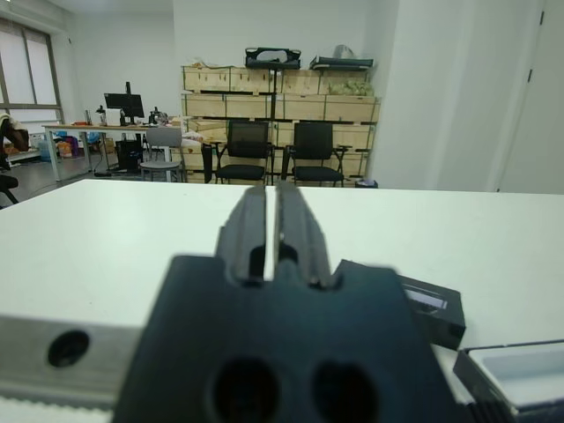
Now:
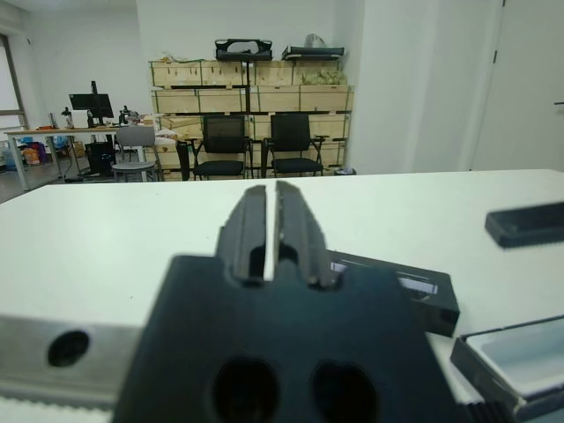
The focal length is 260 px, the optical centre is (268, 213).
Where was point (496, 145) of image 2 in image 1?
[526, 166]
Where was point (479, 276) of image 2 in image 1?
[491, 296]
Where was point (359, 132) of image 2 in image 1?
[384, 144]
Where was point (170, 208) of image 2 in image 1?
[196, 208]
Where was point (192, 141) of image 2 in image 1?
[216, 144]
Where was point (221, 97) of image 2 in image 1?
[247, 103]
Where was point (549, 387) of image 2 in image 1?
[542, 402]
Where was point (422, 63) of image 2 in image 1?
[453, 78]
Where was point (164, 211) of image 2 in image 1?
[190, 210]
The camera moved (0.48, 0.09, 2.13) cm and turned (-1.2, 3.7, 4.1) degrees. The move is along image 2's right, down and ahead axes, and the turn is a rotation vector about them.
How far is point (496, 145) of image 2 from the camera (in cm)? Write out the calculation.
Match in image 1: (526, 166)
Lens distortion: too large to triangulate
Depth ≈ 200.8 cm
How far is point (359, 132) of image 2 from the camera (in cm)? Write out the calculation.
Match in image 1: (384, 144)
Lens distortion: small
Without the rotation = (384, 144) rotated by (1.2, -3.7, -4.1) degrees = (360, 133)
Disparity in x = 360 - 359 = 1 px, too small to triangulate
Depth ≈ 239.6 cm
